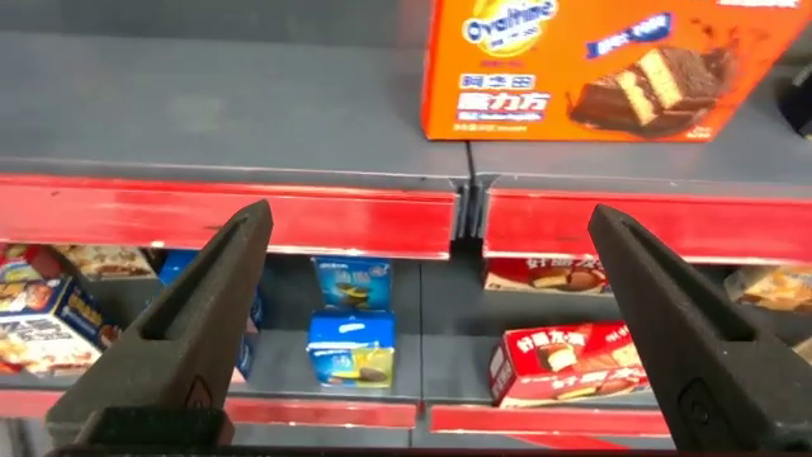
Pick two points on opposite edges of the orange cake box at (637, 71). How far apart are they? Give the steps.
Physical size: about 17.8 cm
Endpoints: (424, 71), (768, 71)
Size in the image = 768 - 424 = 344 px
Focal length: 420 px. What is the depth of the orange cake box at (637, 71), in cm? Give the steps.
Distance = focal length * physical size / size in the image = 420 * 17.8 / 344 = 21.7 cm
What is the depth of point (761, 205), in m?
0.225
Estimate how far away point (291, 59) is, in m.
0.298
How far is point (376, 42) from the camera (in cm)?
31.4
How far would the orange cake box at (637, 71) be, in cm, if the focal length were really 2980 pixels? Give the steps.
Distance = focal length * physical size / size in the image = 2980 * 17.8 / 344 = 154.2 cm
